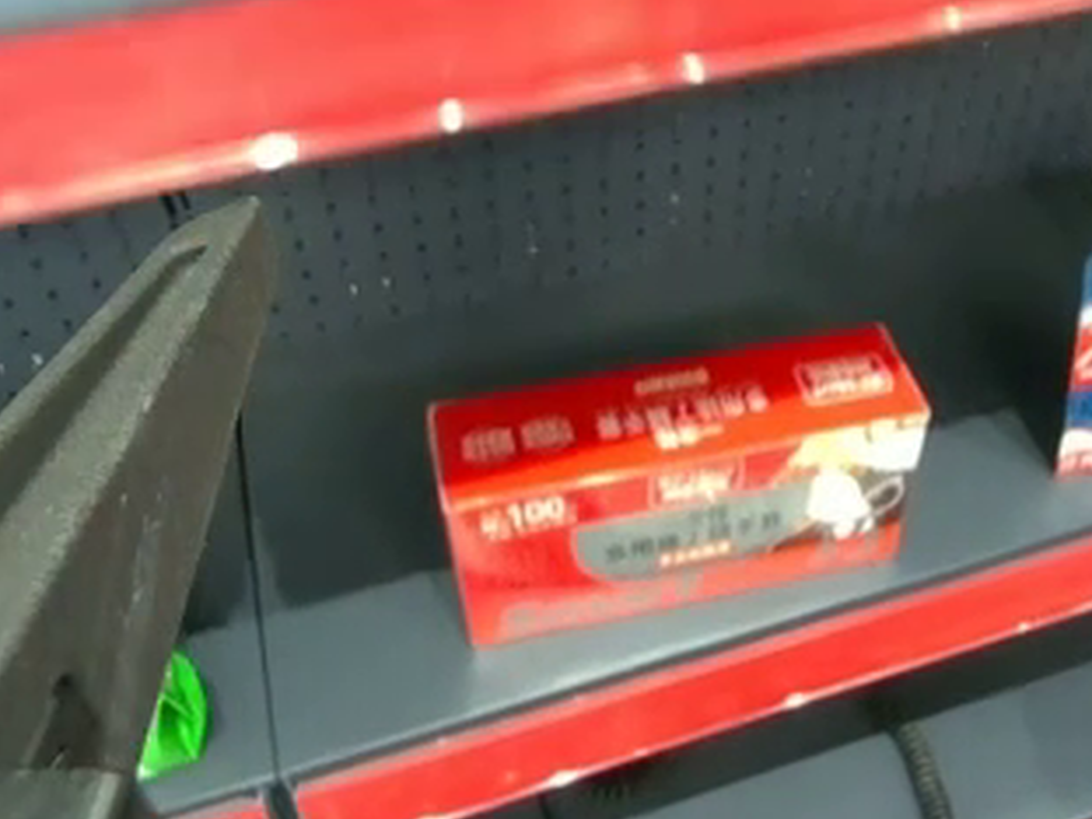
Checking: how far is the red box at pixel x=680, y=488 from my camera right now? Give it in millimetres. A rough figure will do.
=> approximately 553 mm
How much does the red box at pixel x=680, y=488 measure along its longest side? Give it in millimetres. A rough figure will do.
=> approximately 238 mm
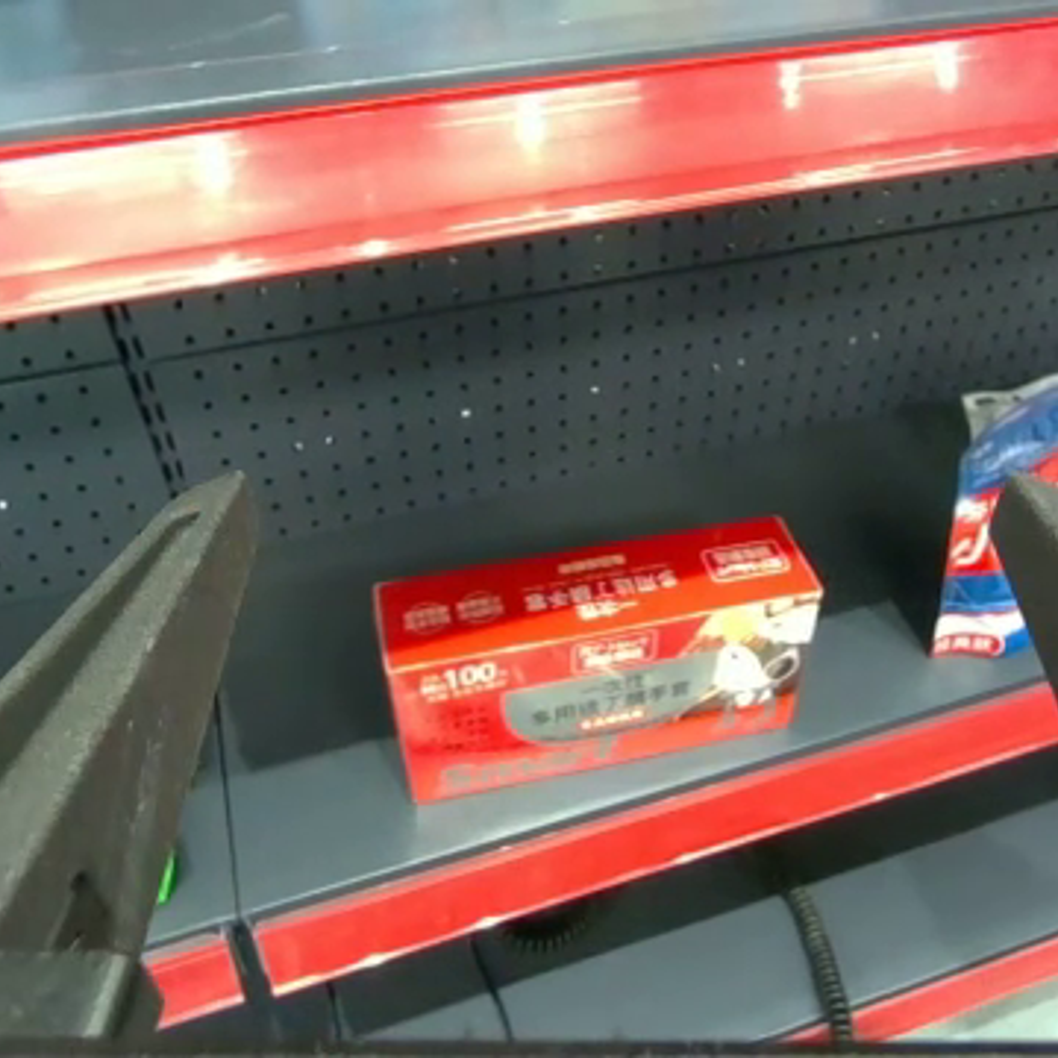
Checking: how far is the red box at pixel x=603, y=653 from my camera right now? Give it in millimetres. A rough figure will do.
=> approximately 517 mm
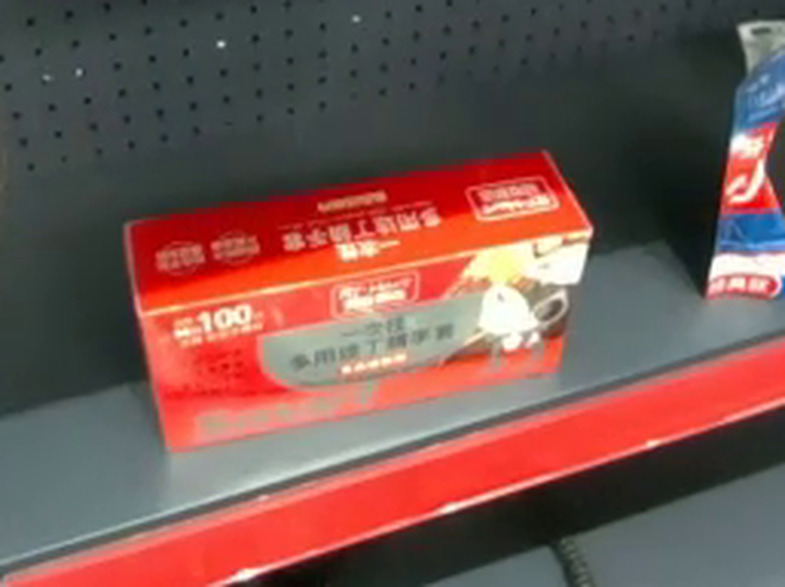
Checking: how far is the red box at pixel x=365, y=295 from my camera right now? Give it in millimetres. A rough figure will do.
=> approximately 516 mm
